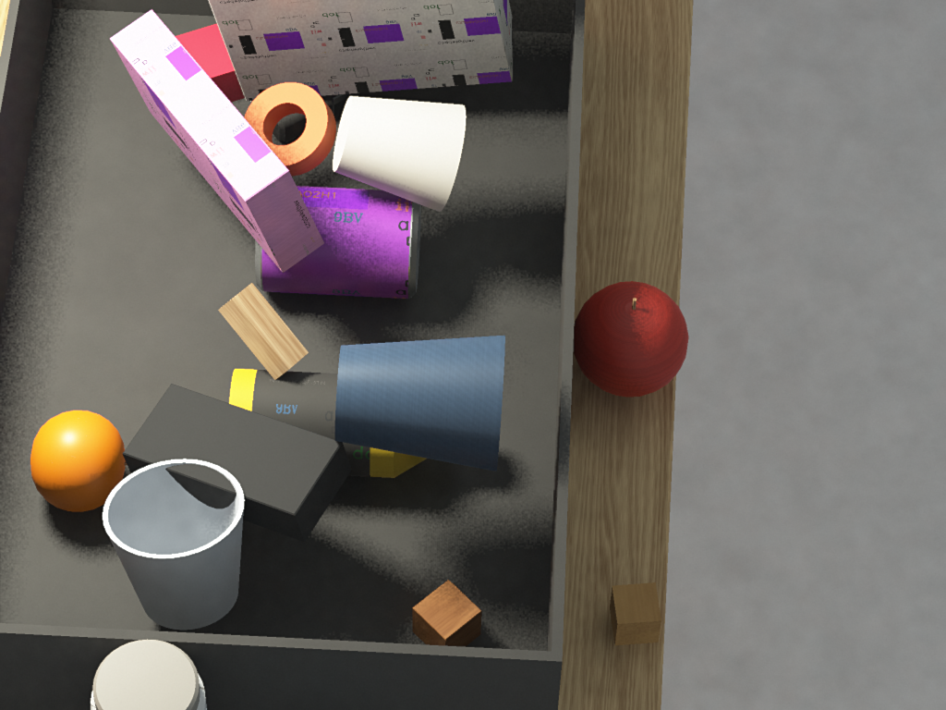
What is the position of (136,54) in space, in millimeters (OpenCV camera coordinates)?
(-227, -202, 2043)

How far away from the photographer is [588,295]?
212.7 centimetres

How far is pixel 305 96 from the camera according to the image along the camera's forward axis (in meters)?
2.088

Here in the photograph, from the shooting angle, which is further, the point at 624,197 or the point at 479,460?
the point at 624,197

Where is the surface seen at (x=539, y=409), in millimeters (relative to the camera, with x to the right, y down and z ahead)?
(45, 37, 2069)

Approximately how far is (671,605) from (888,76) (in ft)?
2.254

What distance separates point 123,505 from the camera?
1925mm

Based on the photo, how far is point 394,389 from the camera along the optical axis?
1888 millimetres

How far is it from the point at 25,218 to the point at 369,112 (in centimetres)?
28.2

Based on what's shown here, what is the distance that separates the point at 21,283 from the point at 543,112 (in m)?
0.400

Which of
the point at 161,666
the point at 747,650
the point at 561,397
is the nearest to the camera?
the point at 161,666

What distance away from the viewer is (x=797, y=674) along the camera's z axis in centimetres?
277.9

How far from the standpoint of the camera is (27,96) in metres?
2.166

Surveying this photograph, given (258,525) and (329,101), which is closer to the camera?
(258,525)

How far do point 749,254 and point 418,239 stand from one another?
39.16 inches

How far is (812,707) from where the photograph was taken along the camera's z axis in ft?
9.055

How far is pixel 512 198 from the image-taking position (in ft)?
7.121
